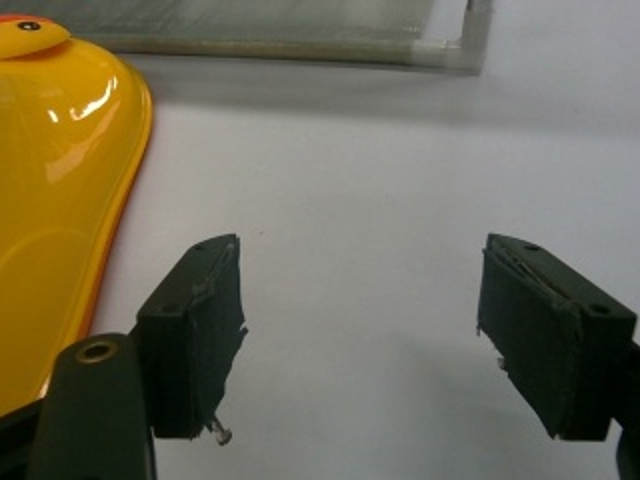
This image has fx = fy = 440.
the depth at the point at x=627, y=47?
=> Around 19.8 cm
In this picture, how far from the camera is the point at x=263, y=359?
=> Around 13.4 cm
Could you figure out which of the point at x=435, y=461 and the point at x=551, y=239 is farther away?
=> The point at x=551, y=239
I'm wondering how far the point at x=297, y=93 is from the point at x=551, y=239.
=> Around 13.1 cm
depth of the point at x=297, y=93
=> Around 21.1 cm
Need the camera-distance difference: the point at x=283, y=71 minus the point at x=21, y=179.
=> Around 5.0 cm
